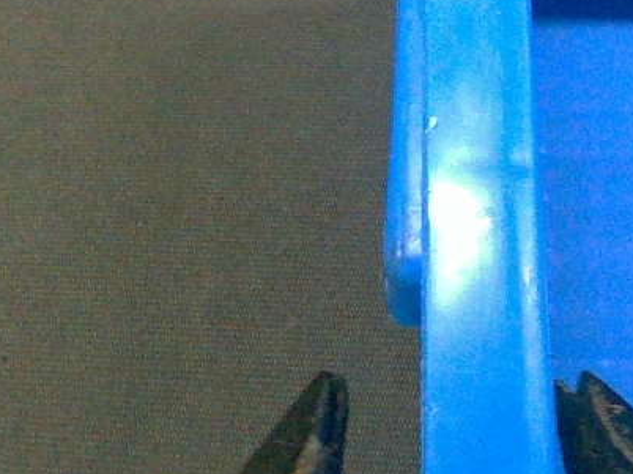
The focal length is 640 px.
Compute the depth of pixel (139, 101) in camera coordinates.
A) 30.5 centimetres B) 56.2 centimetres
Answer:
A) 30.5 centimetres
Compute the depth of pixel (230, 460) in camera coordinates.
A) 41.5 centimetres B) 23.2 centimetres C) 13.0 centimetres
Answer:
B) 23.2 centimetres
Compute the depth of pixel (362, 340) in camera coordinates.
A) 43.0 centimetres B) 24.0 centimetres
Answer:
B) 24.0 centimetres
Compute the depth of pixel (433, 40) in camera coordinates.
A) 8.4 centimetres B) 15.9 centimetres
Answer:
A) 8.4 centimetres
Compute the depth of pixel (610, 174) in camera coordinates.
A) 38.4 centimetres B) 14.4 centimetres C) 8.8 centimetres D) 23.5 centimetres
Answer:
D) 23.5 centimetres
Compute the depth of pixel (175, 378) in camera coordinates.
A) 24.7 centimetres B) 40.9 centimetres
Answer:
A) 24.7 centimetres
